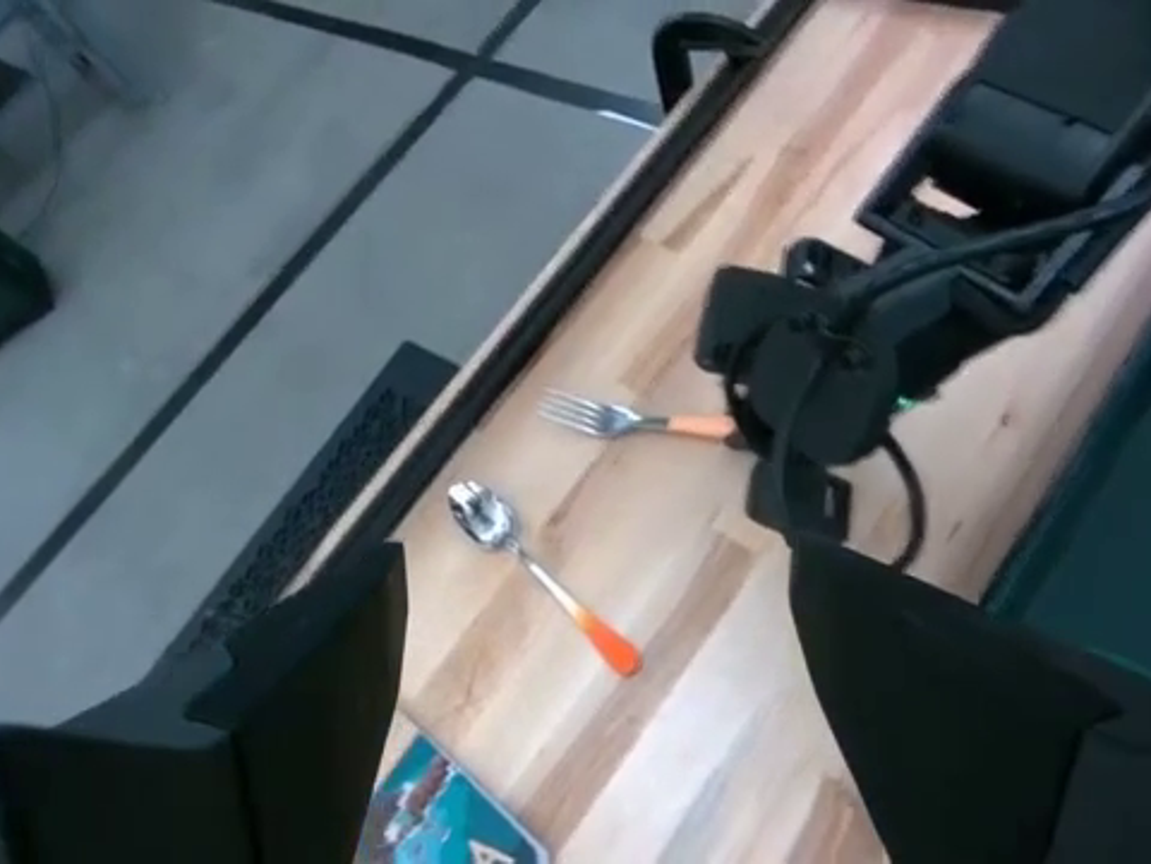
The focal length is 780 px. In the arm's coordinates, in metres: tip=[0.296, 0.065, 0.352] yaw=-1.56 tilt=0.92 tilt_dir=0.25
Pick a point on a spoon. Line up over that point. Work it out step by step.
Spoon: at (531, 572)
Where the gripper would land: (753, 811)
Gap right in the picture ≈ -0.123 m
Gap up in the picture ≈ 0.150 m
Picture right, in the arm's axes = (cos(yaw), sin(yaw)) = (cos(-1.56), sin(-1.56)) = (0.011, -1.000)
Picture up, in the arm's axes = (-sin(yaw), cos(yaw)) = (1.000, 0.011)
Move = gap right * picture right + gap up * picture up = -0.123 * (0.011, -1.000) + 0.150 * (1.000, 0.011) = (0.149, 0.125) m
Goal = tip + move = (0.296, 0.065) + (0.149, 0.125) = (0.445, 0.190) m
Distance to move = sqrt(0.149^2 + 0.125^2) = 0.194 m
Lined up before moving (within 0.02 m)? 0.194 >= 0.02, so no
